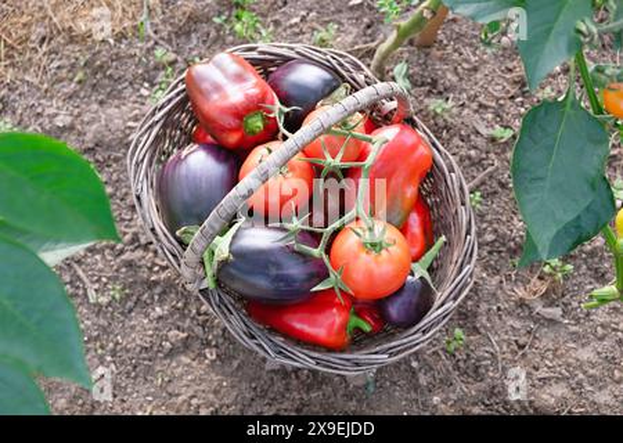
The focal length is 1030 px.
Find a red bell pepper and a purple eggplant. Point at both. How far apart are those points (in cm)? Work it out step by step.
Red bell pepper: pixel (313, 319), depth ~ 99.1 cm
Purple eggplant: pixel (270, 266), depth ~ 95.1 cm
Gap in the image plane ~ 6.6 cm
Depth gap = 99.1 - 95.1 = 4.0 cm
Distance = sqrt(gap in the image plane**2 + depth gap**2) = sqrt(6.6**2 + 4.0**2) = 7.7 cm
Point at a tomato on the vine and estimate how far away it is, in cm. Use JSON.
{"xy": [371, 259], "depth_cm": 94.2}
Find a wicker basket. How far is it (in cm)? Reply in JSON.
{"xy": [227, 305], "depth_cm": 97.8}
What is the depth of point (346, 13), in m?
1.24
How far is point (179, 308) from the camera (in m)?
1.14
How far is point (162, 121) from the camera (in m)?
1.04
